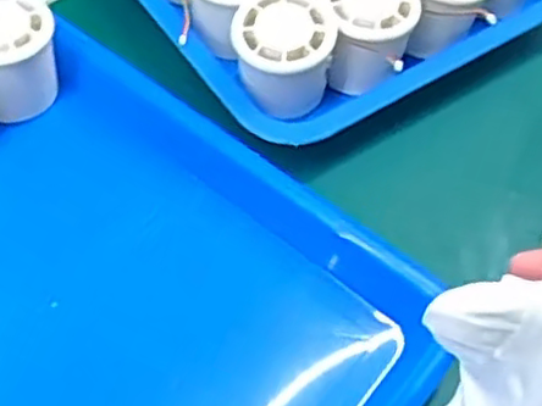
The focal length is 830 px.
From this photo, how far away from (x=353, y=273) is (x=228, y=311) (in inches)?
3.25

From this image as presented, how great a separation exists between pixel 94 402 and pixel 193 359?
0.221 feet

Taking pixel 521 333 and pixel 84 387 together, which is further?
pixel 84 387

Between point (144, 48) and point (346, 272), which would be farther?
point (144, 48)

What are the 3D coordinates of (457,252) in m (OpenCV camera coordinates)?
(0.103, 0.027, 0.463)

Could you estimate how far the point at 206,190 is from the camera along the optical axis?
1.524ft

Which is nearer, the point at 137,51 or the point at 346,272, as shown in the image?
the point at 346,272

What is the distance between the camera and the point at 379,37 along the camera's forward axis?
1.534 feet

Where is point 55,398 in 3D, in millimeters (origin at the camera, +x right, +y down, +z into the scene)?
(-129, 116, 496)

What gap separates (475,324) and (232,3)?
0.805 ft

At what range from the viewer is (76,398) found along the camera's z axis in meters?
0.496

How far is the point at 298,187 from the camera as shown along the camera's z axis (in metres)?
0.438

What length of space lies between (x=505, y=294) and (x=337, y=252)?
13.5 cm

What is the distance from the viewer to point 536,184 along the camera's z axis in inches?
18.97

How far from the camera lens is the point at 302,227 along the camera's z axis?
440 mm

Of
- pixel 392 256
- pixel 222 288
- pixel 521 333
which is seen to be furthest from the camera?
pixel 222 288

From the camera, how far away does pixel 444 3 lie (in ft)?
1.593

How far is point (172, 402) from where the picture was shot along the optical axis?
0.488 metres

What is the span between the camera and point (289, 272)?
450mm

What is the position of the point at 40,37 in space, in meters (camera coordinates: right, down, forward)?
(-0.126, -0.091, 0.444)

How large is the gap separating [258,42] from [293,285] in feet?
0.443

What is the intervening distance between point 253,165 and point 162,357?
5.19 inches

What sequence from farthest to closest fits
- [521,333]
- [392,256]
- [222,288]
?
[222,288] → [392,256] → [521,333]
